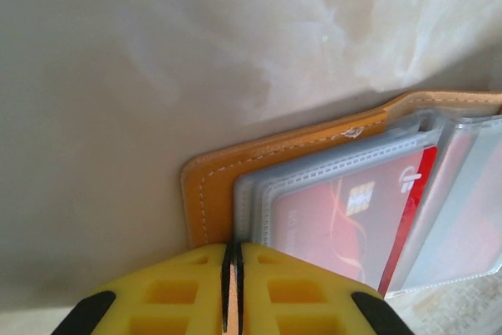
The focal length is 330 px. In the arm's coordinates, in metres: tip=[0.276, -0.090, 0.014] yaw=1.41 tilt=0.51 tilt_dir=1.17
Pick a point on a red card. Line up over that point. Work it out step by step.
Red card: at (336, 211)
Going straight down, the gripper lands at: (227, 248)
Offset right in the picture ≈ 0.027 m
Offset up in the picture ≈ 0.013 m
Picture right, in the arm's axes = (cos(yaw), sin(yaw)) = (cos(1.41), sin(1.41)) = (0.160, 0.987)
Picture up, in the arm's axes = (-sin(yaw), cos(yaw)) = (-0.987, 0.160)
Move = offset right × picture right + offset up × picture up = 0.027 × (0.160, 0.987) + 0.013 × (-0.987, 0.160) = (-0.009, 0.029) m
Target = tip + move = (0.276, -0.090) + (-0.009, 0.029) = (0.267, -0.061) m
Distance to move = √((-0.009)² + 0.029²) = 0.030 m
Lined up already (within 0.02 m)? 0.030 ≥ 0.02, so no
